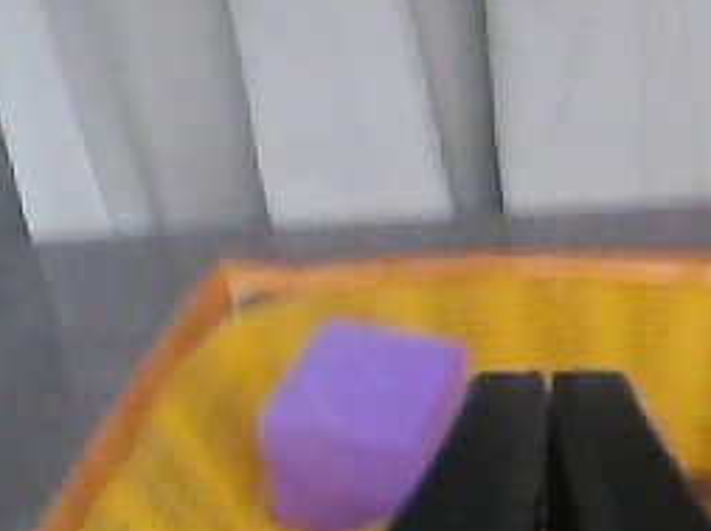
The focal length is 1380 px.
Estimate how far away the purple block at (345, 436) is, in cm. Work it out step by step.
Actual size ≈ 8.3 cm
Edges: (296, 527), (402, 331)
Size in the image = √((402 - 296)² + (527 - 331)²) = 223 px
Distance from the camera = focal length × actual size / size in the image = 1380 × 8.3 / 223 = 51.4 cm
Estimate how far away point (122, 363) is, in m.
0.674
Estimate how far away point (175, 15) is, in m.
0.738
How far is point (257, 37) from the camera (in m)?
0.721
